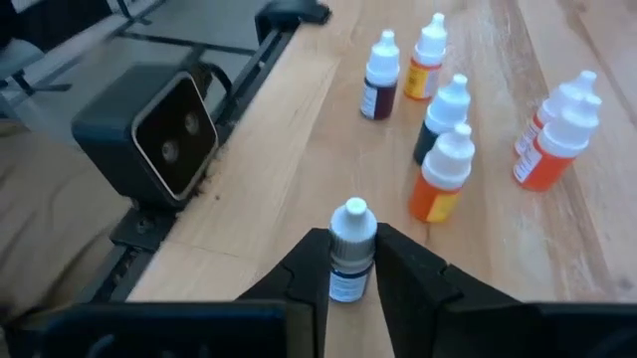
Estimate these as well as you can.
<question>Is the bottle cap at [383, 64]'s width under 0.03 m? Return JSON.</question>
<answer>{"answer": true}</answer>
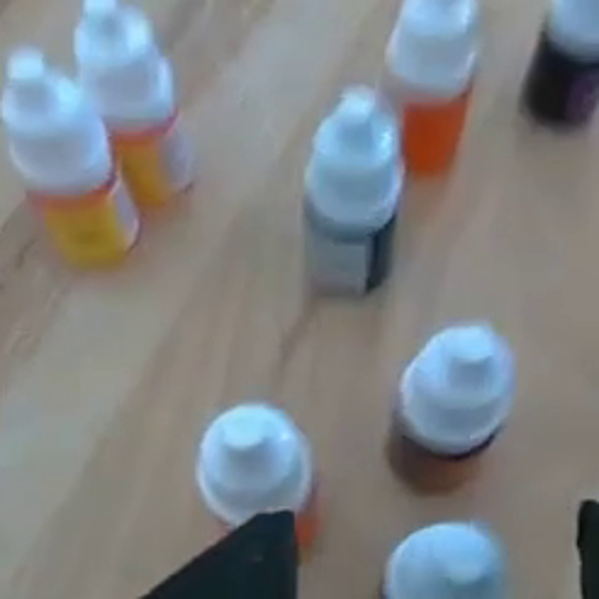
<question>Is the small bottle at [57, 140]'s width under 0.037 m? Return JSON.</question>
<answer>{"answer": true}</answer>
